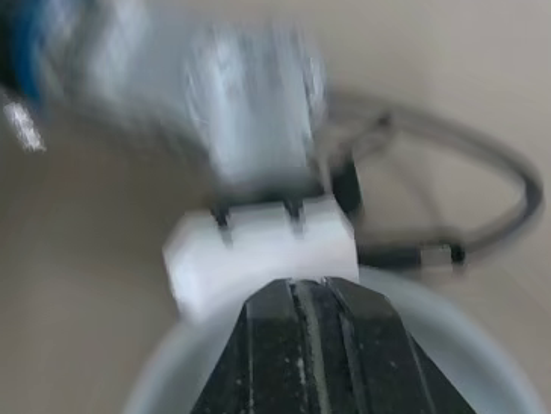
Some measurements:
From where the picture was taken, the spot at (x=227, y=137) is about 21.1 cm away.
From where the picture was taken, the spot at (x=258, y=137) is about 20.9 cm away.
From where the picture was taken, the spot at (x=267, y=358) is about 6.6 cm away.
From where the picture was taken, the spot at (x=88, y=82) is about 22.7 cm away.
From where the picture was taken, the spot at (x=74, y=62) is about 22.7 cm away.
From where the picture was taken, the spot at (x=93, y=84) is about 22.7 cm away.
